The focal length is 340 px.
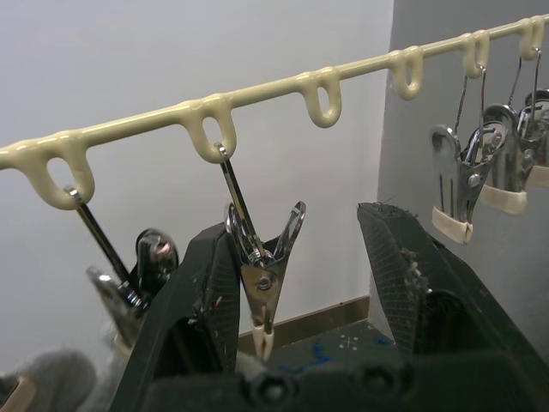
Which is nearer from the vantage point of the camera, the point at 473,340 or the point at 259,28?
the point at 473,340

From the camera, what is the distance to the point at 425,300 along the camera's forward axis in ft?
0.22

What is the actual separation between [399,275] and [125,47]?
674 millimetres

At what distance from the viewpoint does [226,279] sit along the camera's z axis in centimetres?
8.5

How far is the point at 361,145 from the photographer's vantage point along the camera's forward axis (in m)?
0.84

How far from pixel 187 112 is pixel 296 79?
43mm

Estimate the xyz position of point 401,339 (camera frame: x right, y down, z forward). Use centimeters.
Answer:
(2.8, 2.9, 7.5)

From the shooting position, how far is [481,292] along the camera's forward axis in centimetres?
6.6

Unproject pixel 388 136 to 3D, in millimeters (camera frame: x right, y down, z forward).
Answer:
(272, -167, 821)

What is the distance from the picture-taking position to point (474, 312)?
6.3 centimetres

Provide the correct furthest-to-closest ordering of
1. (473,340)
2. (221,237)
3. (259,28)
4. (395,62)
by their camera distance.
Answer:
(259,28) → (395,62) → (221,237) → (473,340)

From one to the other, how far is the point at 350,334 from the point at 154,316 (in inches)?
41.52

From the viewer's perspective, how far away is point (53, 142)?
0.11 m

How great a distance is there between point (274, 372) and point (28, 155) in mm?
100

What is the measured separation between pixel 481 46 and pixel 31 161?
19.6 centimetres

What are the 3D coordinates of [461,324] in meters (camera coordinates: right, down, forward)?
(0.036, 0.023, 0.065)

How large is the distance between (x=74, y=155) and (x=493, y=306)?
122 mm

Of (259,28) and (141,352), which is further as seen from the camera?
(259,28)

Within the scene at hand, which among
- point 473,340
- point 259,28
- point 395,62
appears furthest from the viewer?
point 259,28

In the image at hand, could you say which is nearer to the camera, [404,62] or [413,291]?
[413,291]

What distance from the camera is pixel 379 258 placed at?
0.287 ft

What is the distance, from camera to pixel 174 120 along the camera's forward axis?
4.58 inches

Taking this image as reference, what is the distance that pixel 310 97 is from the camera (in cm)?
13.4
